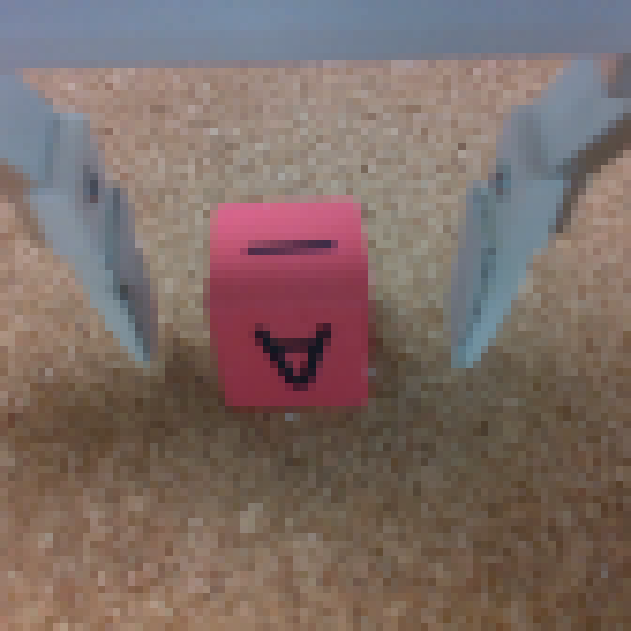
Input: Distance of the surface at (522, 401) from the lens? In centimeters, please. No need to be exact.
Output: approx. 18 centimeters
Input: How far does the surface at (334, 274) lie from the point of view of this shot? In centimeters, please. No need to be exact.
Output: approx. 15 centimeters
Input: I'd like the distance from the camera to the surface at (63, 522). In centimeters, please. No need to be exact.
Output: approx. 17 centimeters
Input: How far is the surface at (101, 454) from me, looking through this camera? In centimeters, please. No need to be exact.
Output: approx. 18 centimeters
